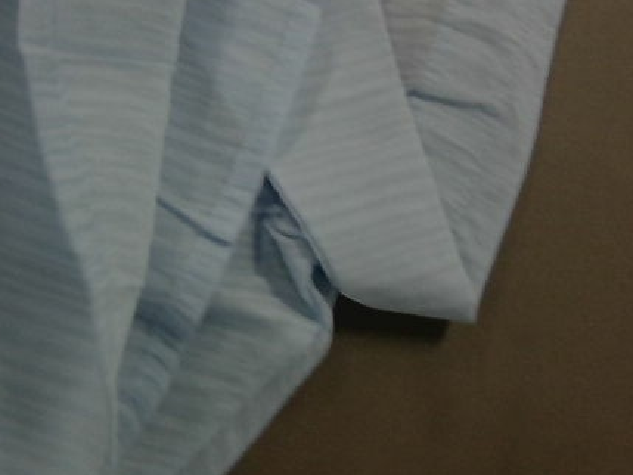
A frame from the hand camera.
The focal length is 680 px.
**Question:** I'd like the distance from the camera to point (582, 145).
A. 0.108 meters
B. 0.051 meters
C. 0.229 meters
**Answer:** C

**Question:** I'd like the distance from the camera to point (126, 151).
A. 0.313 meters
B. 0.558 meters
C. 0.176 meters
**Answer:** C

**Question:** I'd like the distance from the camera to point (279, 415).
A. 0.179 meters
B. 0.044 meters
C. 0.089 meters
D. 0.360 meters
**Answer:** A

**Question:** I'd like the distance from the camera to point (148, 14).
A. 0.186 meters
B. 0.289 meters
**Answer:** A

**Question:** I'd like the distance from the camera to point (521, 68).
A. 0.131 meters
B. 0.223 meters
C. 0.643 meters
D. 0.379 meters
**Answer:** B

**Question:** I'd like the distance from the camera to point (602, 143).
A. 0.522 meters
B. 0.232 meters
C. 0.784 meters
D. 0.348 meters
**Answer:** B

